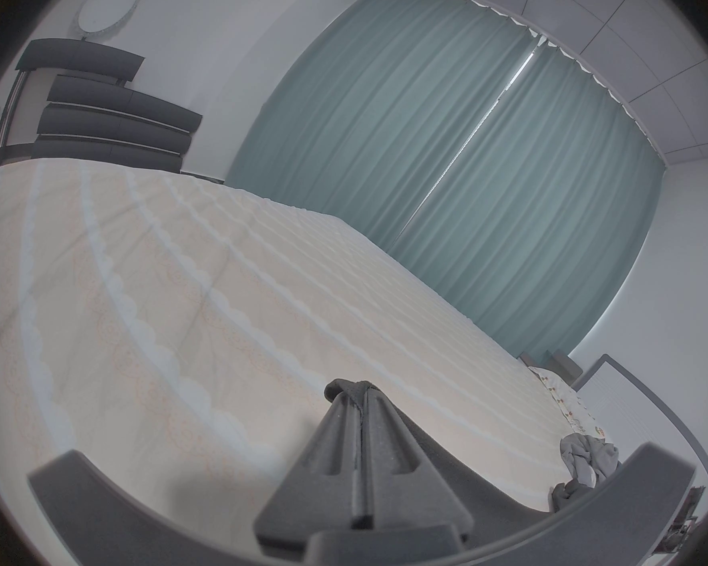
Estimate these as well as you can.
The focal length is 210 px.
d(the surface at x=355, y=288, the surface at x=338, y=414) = 32.1 cm
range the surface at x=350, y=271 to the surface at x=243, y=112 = 188.0 cm
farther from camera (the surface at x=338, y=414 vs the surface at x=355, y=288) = The surface at x=355, y=288
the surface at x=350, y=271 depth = 46.4 cm
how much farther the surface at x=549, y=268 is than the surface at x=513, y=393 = 64.3 cm
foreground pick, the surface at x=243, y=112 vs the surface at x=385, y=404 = The surface at x=385, y=404
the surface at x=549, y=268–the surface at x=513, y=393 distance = 117.5 cm
